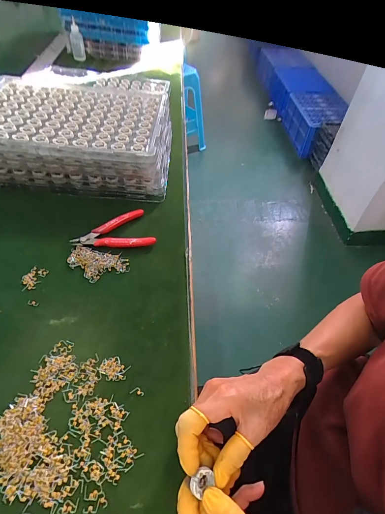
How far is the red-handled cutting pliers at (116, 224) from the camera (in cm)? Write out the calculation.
Opposite edges: (70, 241), (156, 241)
True size across the line of sight ≈ 13.8 cm
Apparent size = 156 - 70 = 86 px
Focal length ≈ 280 px
Depth = focal length · true size / apparent size = 280 · 13.8 / 86 = 44.9 cm
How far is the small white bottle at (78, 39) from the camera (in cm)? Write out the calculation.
Opposite edges: (72, 16), (80, 61)
True size across the line of sight ≈ 14.6 cm
Apparent size = √((80 - 72)² + (61 - 16)²) = 46 px
Depth = focal length · true size / apparent size = 280 · 14.6 / 46 = 88.9 cm
